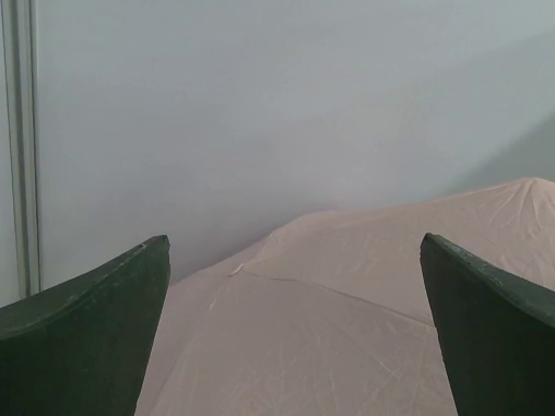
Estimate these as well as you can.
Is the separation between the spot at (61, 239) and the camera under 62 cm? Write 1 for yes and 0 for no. 0
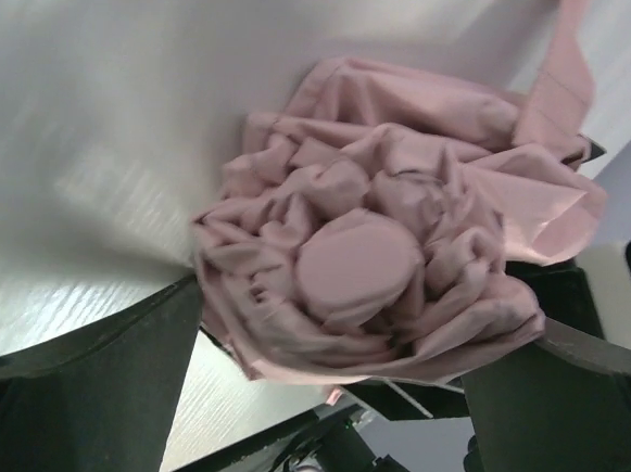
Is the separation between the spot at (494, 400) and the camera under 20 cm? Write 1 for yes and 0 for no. 1
